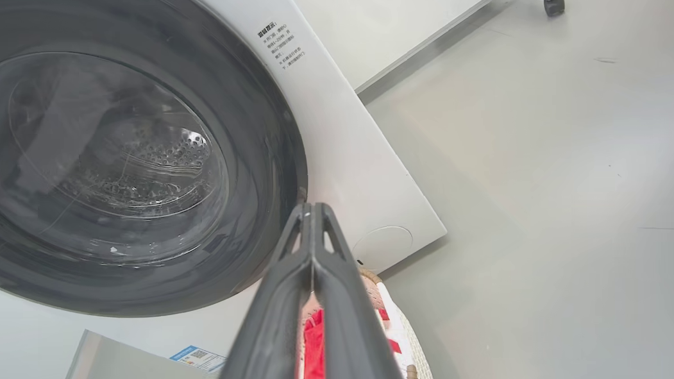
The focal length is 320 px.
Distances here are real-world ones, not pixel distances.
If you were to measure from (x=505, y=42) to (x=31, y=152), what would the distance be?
1.007 m

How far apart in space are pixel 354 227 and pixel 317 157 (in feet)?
0.456

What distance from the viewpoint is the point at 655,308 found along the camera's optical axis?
0.345m

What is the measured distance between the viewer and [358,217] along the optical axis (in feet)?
1.591

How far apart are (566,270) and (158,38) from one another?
1.821 feet

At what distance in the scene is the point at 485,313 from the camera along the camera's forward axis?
452 mm

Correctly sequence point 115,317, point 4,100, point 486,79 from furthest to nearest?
point 486,79
point 115,317
point 4,100

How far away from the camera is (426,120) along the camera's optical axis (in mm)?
841

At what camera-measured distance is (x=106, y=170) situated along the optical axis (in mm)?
406

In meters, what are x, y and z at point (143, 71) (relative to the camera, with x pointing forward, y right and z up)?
(0.318, -0.196, 0.120)

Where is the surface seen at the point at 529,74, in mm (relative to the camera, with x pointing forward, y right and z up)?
(719, 423, 253)

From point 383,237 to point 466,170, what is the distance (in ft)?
0.833

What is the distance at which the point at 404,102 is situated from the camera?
3.160ft

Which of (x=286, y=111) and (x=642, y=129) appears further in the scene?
(x=642, y=129)

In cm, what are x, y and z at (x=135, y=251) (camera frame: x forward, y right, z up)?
(45.1, -29.8, -9.2)

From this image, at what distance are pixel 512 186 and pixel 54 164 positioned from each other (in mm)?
689

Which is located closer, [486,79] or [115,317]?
[115,317]

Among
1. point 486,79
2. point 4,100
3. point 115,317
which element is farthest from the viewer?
point 486,79

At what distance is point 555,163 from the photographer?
1.776 ft

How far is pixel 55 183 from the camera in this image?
15.56 inches

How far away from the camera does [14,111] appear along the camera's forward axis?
1.075 ft

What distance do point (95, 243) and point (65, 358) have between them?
3.050 feet
